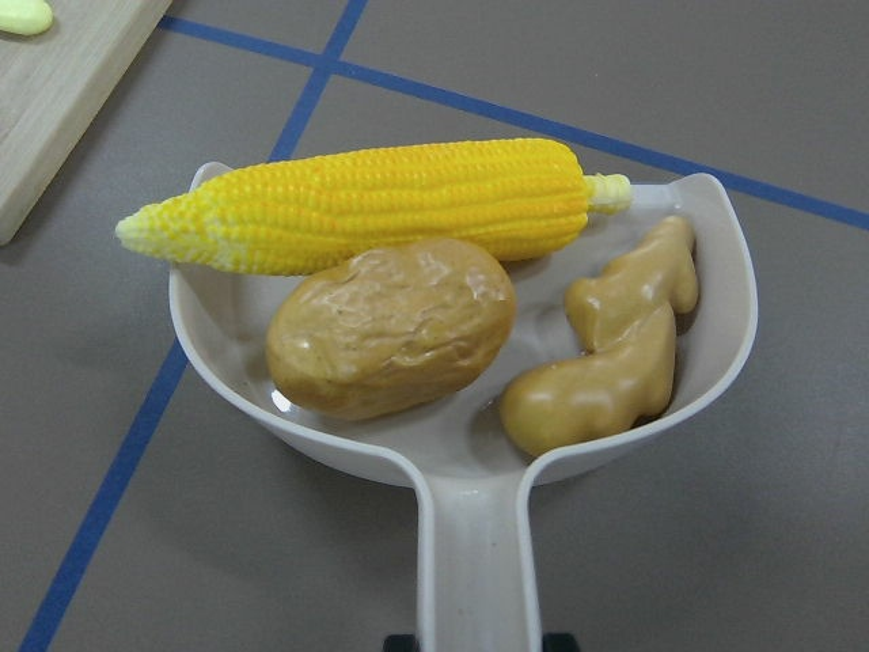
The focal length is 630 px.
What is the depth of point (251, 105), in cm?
32.5
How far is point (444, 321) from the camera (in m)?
0.207
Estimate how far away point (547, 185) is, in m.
0.240
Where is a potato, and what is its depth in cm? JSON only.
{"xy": [394, 329], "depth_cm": 20.4}
